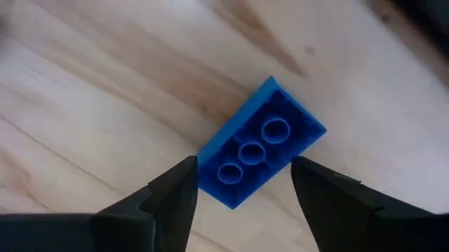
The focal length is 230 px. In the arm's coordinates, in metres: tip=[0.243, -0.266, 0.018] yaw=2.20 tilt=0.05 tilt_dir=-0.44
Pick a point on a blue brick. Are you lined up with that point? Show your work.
Blue brick: pixel (263, 140)
Where the gripper would land: (249, 165)
Offset right in the picture ≈ 0.005 m
Offset up in the picture ≈ 0.012 m
Picture right, in the arm's axes = (cos(yaw), sin(yaw)) = (cos(2.20), sin(2.20)) = (-0.589, 0.808)
Picture up, in the arm's axes = (-sin(yaw), cos(yaw)) = (-0.808, -0.589)
Move = offset right × picture right + offset up × picture up = 0.005 × (-0.589, 0.808) + 0.012 × (-0.808, -0.589) = (-0.013, -0.003) m
Target = tip + move = (0.243, -0.266) + (-0.013, -0.003) = (0.230, -0.269) m
Length of the move = √((-0.013)² + (-0.003)²) = 0.013 m
Lined up (within 0.02 m)? 0.013 < 0.02, so yes
